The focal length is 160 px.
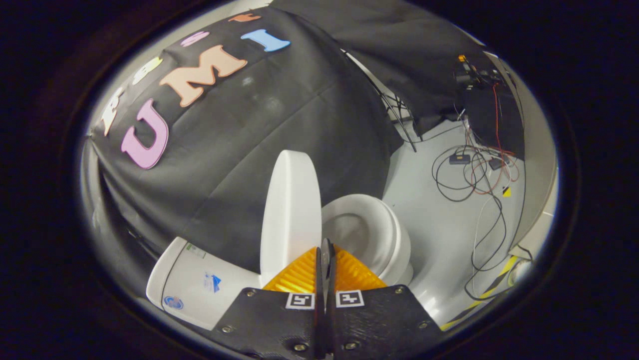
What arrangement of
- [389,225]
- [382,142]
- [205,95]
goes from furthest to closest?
[382,142]
[205,95]
[389,225]

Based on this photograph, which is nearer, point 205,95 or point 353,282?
point 353,282

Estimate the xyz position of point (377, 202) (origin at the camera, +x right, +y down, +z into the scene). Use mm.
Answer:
(113, 38, 328)

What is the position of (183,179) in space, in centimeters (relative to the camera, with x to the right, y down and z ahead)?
(-61.7, -3.7, 52.5)

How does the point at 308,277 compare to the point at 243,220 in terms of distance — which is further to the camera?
the point at 243,220

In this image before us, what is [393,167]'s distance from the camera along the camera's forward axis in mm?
1018

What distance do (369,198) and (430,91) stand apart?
979 millimetres

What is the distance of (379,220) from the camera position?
0.982 ft

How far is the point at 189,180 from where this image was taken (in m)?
0.54

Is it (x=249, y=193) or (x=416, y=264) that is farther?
(x=249, y=193)

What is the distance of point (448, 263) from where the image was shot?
411 mm

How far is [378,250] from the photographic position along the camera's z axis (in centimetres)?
26.5

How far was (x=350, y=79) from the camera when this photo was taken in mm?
683

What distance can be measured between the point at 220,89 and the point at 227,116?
0.532 ft

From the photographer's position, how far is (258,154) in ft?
2.05

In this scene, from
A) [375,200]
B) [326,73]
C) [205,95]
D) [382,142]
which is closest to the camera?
[375,200]

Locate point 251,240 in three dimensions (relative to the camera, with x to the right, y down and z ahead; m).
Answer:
(-0.351, 0.305, 0.711)

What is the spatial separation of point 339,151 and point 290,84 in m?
0.43

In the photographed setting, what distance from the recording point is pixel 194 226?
0.59 m

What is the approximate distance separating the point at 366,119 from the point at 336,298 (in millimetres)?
883

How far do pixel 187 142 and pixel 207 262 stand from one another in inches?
21.76

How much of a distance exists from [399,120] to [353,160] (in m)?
0.51

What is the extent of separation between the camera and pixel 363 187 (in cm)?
85.5
